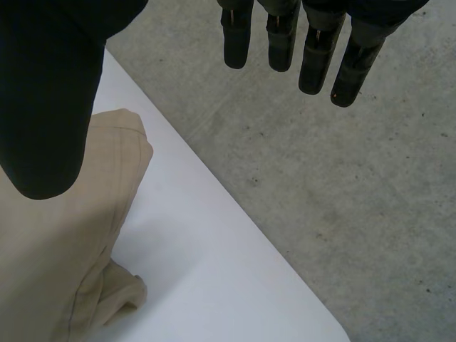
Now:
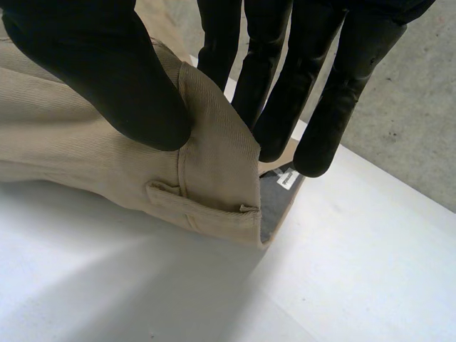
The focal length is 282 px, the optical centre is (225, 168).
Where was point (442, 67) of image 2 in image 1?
[298, 138]
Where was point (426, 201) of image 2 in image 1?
[262, 241]
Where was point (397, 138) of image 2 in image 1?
[257, 184]
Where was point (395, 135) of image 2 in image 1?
[256, 181]
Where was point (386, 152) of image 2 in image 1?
[246, 193]
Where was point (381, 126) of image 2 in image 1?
[248, 171]
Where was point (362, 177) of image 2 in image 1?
[213, 211]
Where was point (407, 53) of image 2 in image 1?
[279, 118]
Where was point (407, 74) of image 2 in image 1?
[275, 135]
